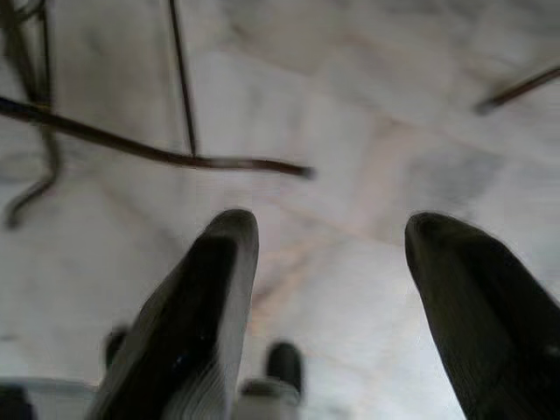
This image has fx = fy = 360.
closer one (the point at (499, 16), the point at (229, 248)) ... The point at (229, 248).
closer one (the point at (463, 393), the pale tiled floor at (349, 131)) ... The point at (463, 393).
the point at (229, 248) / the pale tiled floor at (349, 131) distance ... 76 cm.
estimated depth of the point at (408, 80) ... 81 cm.
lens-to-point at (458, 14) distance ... 83 cm.
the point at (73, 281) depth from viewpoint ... 78 cm.
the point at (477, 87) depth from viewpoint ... 80 cm.
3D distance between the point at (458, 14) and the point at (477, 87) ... 19 cm.
